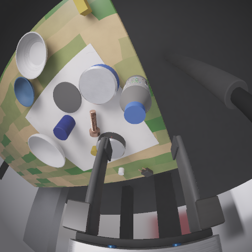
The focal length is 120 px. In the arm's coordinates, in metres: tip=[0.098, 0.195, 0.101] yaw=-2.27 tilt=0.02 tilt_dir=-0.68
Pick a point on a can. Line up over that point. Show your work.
Can: pixel (98, 84)
Spot straight below the gripper: (140, 114)
Offset right in the picture: about -0.081 m
Offset up in the picture: about 0.021 m
Picture right, in the arm's axes = (cos(yaw), sin(yaw)) = (cos(-2.27), sin(-2.27)) = (-0.644, -0.765)
Picture up, in the arm's axes = (-sin(yaw), cos(yaw)) = (0.765, -0.644)
Move = offset right * picture right + offset up * picture up = -0.081 * (-0.644, -0.765) + 0.021 * (0.765, -0.644) = (0.068, 0.048) m
Goal = tip + move = (0.098, 0.195) + (0.068, 0.048) = (0.166, 0.243) m
Distance to move = sqrt(0.068^2 + 0.048^2) = 0.083 m
Lined up already (within 0.02 m)? 0.083 >= 0.02, so no
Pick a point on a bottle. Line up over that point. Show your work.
Bottle: pixel (135, 99)
Spot straight below the gripper: (140, 114)
Offset right in the picture: about -0.006 m
Offset up in the picture: about 0.015 m
Picture right, in the arm's axes = (cos(yaw), sin(yaw)) = (cos(-2.27), sin(-2.27)) = (-0.644, -0.765)
Picture up, in the arm's axes = (-sin(yaw), cos(yaw)) = (0.765, -0.644)
Move = offset right * picture right + offset up * picture up = -0.006 * (-0.644, -0.765) + 0.015 * (0.765, -0.644) = (0.015, -0.005) m
Goal = tip + move = (0.098, 0.195) + (0.015, -0.005) = (0.113, 0.190) m
Distance to move = sqrt(0.015^2 + (-0.005)^2) = 0.016 m
Lined up already (within 0.02 m)? 0.016 < 0.02, so yes
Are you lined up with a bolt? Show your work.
Bolt: pixel (94, 129)
Spot straight below the gripper: (140, 114)
Offset right in the picture: about -0.123 m
Offset up in the picture: about -0.102 m
Picture right, in the arm's axes = (cos(yaw), sin(yaw)) = (cos(-2.27), sin(-2.27)) = (-0.644, -0.765)
Picture up, in the arm's axes = (-sin(yaw), cos(yaw)) = (0.765, -0.644)
Move = offset right * picture right + offset up * picture up = -0.123 * (-0.644, -0.765) + (-0.102) * (0.765, -0.644) = (0.001, 0.160) m
Goal = tip + move = (0.098, 0.195) + (0.001, 0.160) = (0.099, 0.355) m
Distance to move = sqrt(0.001^2 + 0.160^2) = 0.160 m
Lined up (within 0.02 m)? 0.160 >= 0.02, so no
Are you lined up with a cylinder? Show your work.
Cylinder: pixel (64, 127)
Spot straight below the gripper: (140, 114)
Offset right in the picture: about -0.192 m
Offset up in the picture: about -0.074 m
Picture right, in the arm's axes = (cos(yaw), sin(yaw)) = (cos(-2.27), sin(-2.27)) = (-0.644, -0.765)
Picture up, in the arm's axes = (-sin(yaw), cos(yaw)) = (0.765, -0.644)
Move = offset right * picture right + offset up * picture up = -0.192 * (-0.644, -0.765) + (-0.074) * (0.765, -0.644) = (0.067, 0.195) m
Goal = tip + move = (0.098, 0.195) + (0.067, 0.195) = (0.165, 0.390) m
Distance to move = sqrt(0.067^2 + 0.195^2) = 0.206 m
Lined up (within 0.02 m)? 0.206 >= 0.02, so no
